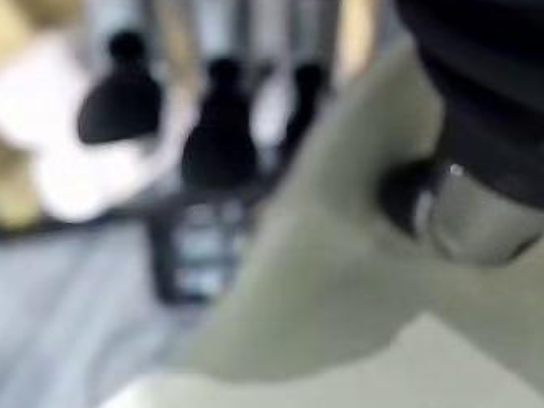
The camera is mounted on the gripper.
> Depth estimate for the point at x=54, y=123, please. (Unit: m) Round it.
Measured from the camera, the point at x=54, y=123 is 0.51 m away.
> Please compute the straight-line distance between the point at x=459, y=149 and the point at x=0, y=185. (Unit: m) Round it.
distance from the point at x=459, y=149 to the point at x=0, y=185 is roughly 0.73 m
> Which one's further back, the point at x=433, y=403 or the point at x=459, y=149?
From the camera's viewpoint, the farther of the point at x=433, y=403 and the point at x=459, y=149 is the point at x=433, y=403.
> From the camera, how far is the point at x=54, y=281? (Unit: m) Round it.
The distance from the camera to the point at x=54, y=281 is 0.91 m.
> Check the photo: how much farther is the point at x=0, y=185 than the point at x=528, y=113? (Unit: m) Round it.
The additional distance from the camera to the point at x=0, y=185, beyond the point at x=528, y=113, is 0.63 m.
> I want to know how far the point at x=449, y=222 is from the camera. (Unit: m) Round it.
The z-distance from the camera to the point at x=449, y=222 is 0.11 m.
